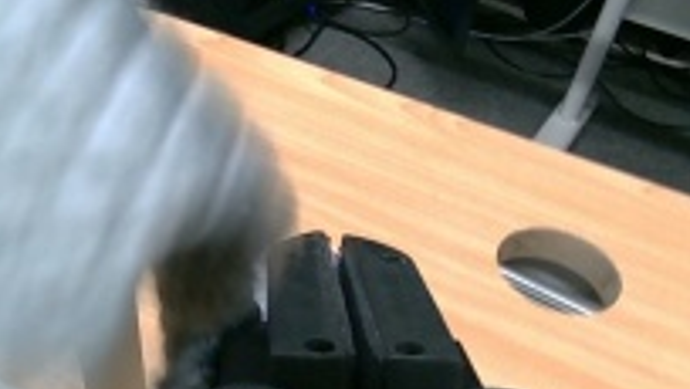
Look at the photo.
(1) In this photo, does the surface at (214, 319) lie less than 100 mm from the point the shot was taken from? Return a boolean.
Solution: true
(2) Let me know the depth of the surface at (647, 62). Roughly is fine.
Solution: Depth: 1878 mm.
(3) Depth reading at the surface at (444, 367)? Roughly is fine.
Solution: It's 77 mm away.
(4) Compute the depth of the surface at (600, 204) in camera coordinates. Roughly is fine.
Solution: Somewhere near 344 mm.
(5) Find the distance between the surface at (424, 201) and the camera. Roughly is fine.
Solution: It's about 329 mm away.
(6) Estimate the camera's range to the surface at (292, 164). Roughly is fine.
Solution: The surface at (292, 164) sits about 339 mm away.
(7) What depth does the camera see the surface at (498, 42) at? Roughly is fine.
Solution: 1887 mm, roughly.
